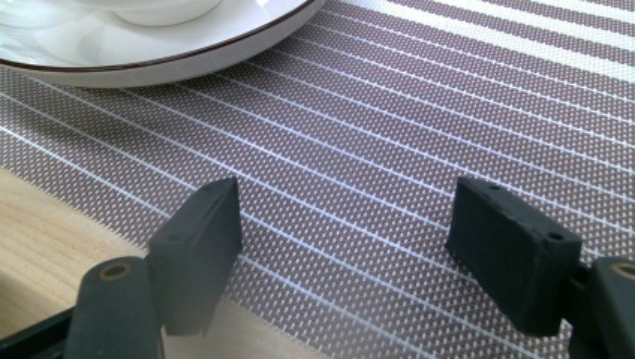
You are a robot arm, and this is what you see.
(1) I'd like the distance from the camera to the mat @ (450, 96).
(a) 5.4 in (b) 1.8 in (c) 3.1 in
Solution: a
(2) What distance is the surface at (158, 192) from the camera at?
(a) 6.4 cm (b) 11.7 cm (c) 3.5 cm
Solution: b
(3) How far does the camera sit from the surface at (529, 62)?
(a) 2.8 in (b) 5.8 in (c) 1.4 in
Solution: b
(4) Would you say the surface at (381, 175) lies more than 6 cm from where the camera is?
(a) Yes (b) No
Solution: a
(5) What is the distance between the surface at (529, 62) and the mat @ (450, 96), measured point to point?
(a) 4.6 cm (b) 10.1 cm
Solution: a
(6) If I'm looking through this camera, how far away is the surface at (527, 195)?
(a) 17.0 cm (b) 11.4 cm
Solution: b
